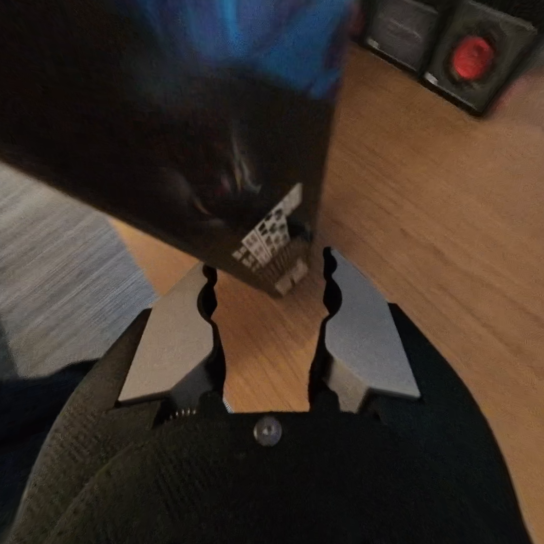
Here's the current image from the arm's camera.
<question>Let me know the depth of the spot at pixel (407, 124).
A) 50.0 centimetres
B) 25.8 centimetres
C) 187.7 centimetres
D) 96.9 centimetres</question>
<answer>B</answer>
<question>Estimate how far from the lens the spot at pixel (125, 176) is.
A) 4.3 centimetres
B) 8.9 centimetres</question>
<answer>A</answer>
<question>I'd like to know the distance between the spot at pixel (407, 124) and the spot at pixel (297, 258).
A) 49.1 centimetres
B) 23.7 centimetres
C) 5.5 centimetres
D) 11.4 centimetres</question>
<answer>B</answer>
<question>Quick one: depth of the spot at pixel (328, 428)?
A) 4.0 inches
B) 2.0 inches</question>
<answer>B</answer>
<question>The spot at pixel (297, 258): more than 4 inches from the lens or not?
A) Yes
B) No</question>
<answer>A</answer>
